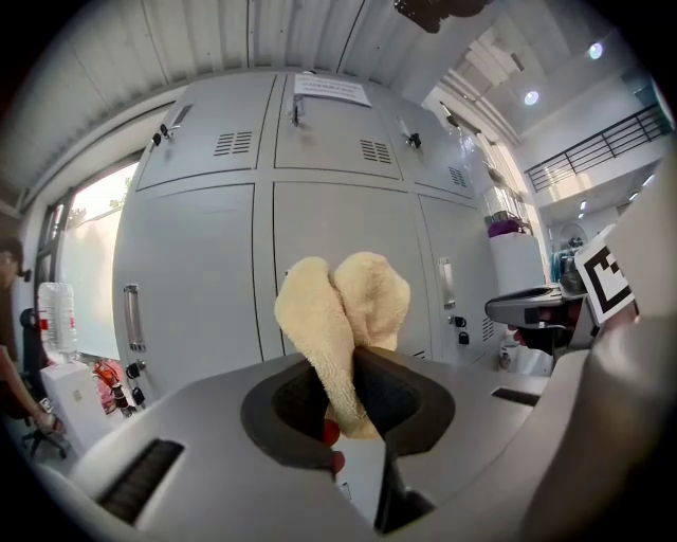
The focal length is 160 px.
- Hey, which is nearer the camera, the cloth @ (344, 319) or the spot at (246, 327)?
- the cloth @ (344, 319)
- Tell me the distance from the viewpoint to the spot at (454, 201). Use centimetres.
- approximately 35.1 cm
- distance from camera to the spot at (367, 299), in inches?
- approximately 4.0 in
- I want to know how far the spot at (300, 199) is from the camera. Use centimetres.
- approximately 23.6 cm
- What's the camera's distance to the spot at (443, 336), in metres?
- approximately 0.280 m
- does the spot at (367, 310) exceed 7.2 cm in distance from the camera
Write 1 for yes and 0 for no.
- 1
